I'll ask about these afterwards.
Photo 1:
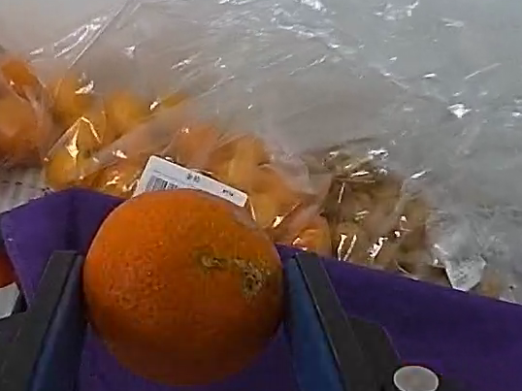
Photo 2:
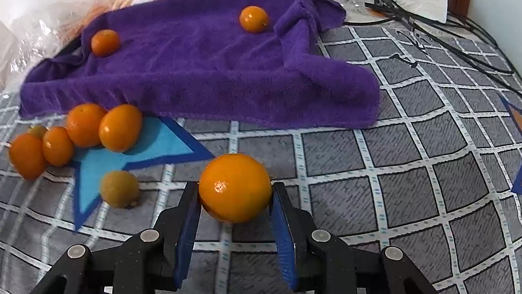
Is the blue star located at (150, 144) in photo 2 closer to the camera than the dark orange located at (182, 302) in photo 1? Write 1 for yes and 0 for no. 0
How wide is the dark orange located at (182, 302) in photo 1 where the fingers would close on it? 3.7 cm
